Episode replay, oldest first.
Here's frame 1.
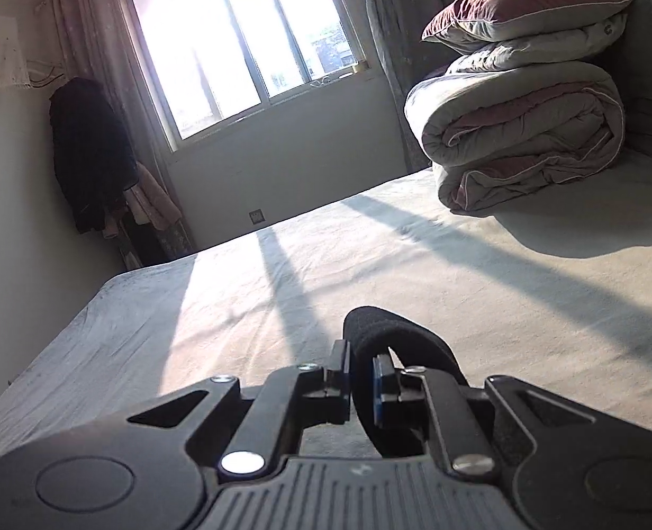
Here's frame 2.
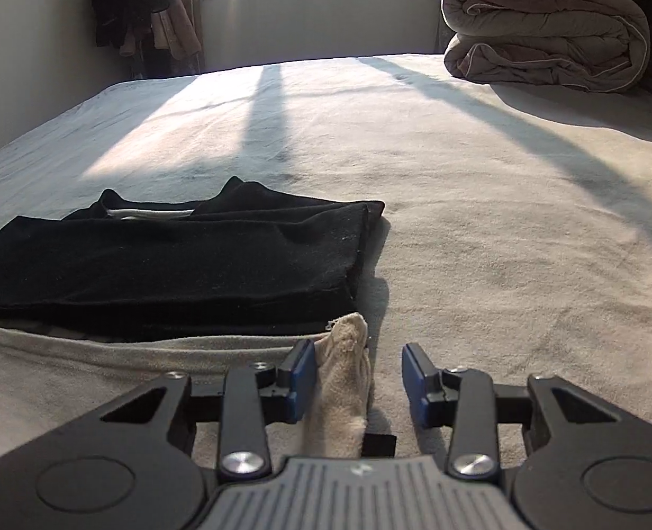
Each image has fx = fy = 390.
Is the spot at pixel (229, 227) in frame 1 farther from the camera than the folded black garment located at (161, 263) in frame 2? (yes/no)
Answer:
Yes.
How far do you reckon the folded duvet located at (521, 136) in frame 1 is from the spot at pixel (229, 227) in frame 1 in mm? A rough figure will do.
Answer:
About 2108 mm.
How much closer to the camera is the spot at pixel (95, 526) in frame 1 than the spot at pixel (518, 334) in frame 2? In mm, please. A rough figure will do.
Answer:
140 mm.
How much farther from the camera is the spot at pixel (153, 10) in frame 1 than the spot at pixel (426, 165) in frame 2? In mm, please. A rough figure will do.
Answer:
1785 mm.
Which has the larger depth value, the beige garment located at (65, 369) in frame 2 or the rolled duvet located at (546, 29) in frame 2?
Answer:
The rolled duvet.
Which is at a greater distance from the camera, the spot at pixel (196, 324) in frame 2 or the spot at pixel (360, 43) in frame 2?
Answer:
The spot at pixel (360, 43) in frame 2.
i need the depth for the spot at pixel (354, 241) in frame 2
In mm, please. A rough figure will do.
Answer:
About 225 mm.
